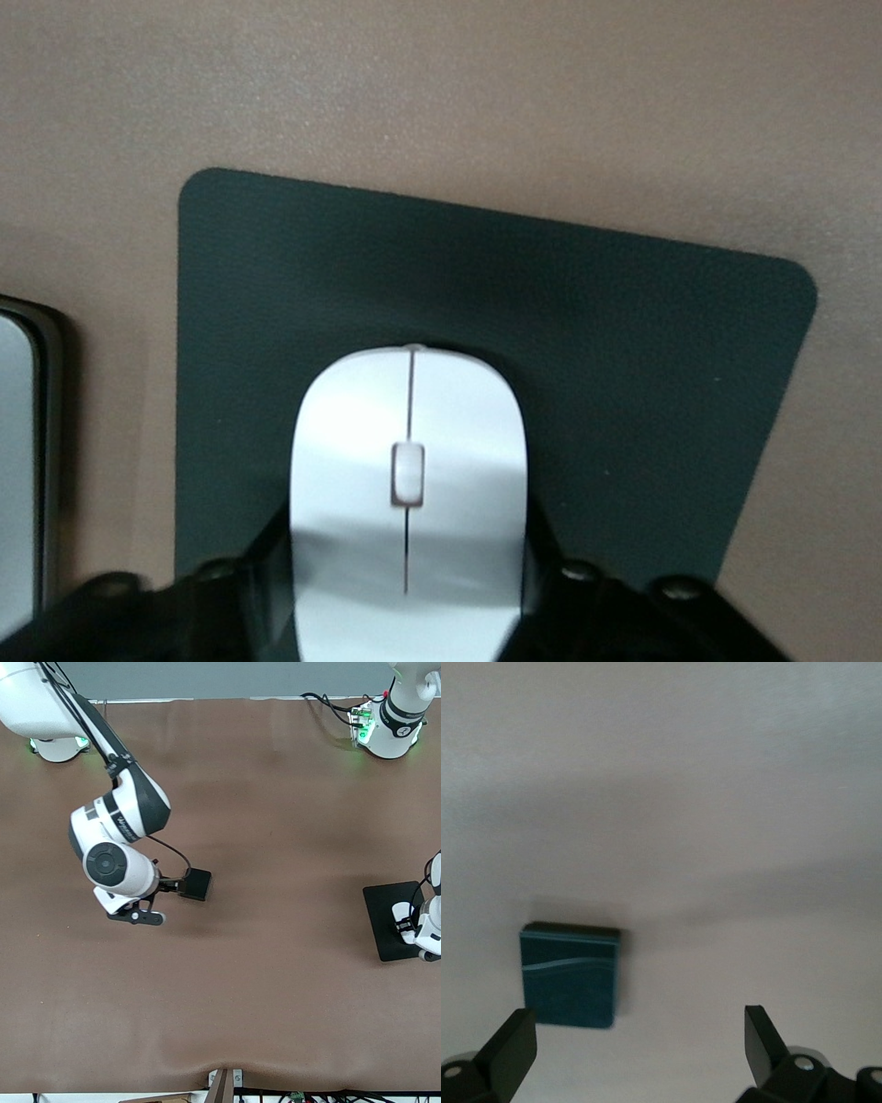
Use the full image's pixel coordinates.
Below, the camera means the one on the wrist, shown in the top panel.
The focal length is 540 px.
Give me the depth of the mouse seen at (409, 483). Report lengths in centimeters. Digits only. 13.1
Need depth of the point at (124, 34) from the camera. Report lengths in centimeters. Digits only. 12.9
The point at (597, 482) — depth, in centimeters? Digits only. 15.1
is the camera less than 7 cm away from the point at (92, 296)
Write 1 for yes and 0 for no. 0
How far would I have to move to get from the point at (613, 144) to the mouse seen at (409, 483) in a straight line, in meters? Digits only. 0.096
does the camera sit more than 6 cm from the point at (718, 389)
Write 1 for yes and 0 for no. 1
